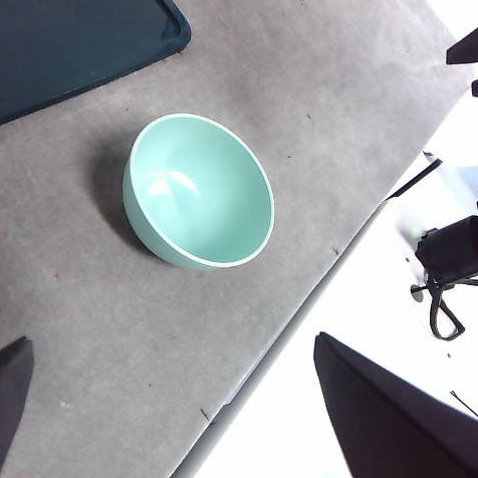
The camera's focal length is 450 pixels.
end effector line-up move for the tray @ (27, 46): left by 0.116 m, up by 0.085 m
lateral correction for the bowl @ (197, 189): right
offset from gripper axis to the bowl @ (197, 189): right by 0.018 m, down by 0.026 m
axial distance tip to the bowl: 0.271 m
